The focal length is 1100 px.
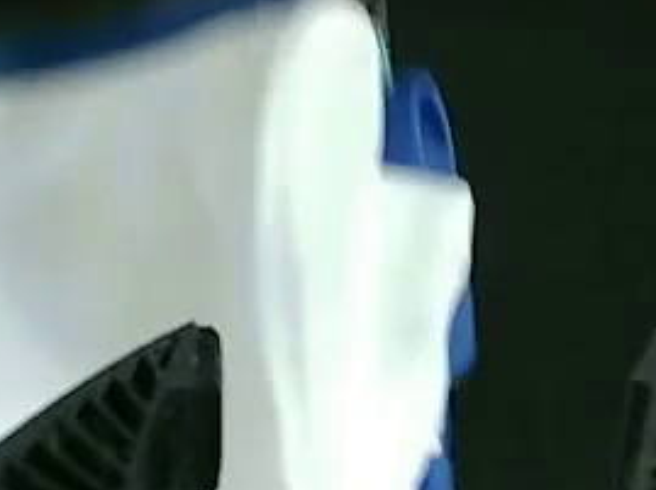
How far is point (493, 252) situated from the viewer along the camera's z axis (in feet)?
0.942

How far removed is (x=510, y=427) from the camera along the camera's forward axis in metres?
0.280

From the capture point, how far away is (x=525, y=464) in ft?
0.919

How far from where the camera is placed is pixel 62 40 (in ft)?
0.880

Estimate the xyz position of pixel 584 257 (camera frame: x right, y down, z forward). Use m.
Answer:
(0.068, 0.003, 0.293)

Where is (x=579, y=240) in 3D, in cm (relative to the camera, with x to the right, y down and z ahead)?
(6.7, -0.1, 29.4)

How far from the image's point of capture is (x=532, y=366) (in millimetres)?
285

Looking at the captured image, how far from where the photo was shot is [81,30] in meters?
0.270

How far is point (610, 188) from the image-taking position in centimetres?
29.8

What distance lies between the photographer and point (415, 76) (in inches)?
10.98

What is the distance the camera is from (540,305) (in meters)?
0.288

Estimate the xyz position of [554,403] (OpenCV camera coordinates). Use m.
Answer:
(0.058, 0.040, 0.284)
